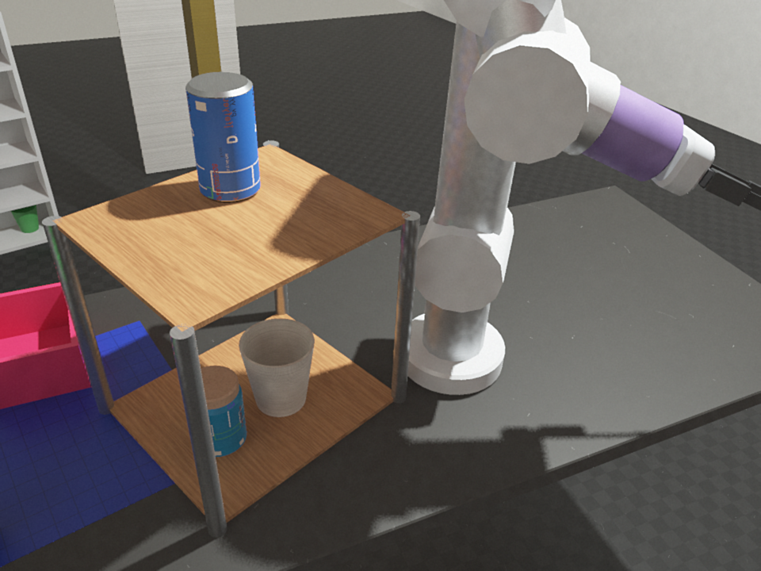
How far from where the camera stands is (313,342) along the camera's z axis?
0.81m

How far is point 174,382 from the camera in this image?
884 millimetres

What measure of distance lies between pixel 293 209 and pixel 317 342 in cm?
28.2

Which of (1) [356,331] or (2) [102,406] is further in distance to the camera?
(1) [356,331]

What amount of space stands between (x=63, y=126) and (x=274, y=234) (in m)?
3.25

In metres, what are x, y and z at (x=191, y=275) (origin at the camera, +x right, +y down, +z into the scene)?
(-0.173, -0.009, 0.622)

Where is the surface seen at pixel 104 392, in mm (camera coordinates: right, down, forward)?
(-334, 129, 824)

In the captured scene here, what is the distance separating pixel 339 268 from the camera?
1.12 m

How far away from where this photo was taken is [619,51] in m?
4.11

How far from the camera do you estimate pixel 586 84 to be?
1.908 feet

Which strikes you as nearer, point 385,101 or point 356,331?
point 356,331

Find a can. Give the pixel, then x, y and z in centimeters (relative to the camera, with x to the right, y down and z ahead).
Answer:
(224, 136), at (-15.6, -15.0, 68.3)

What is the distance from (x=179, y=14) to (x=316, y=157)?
0.87 metres

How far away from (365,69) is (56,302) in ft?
12.02

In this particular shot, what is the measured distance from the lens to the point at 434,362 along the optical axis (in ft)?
2.92

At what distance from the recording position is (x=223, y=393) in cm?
74.1

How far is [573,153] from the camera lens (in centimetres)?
66.2

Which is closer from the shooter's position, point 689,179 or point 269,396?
point 689,179
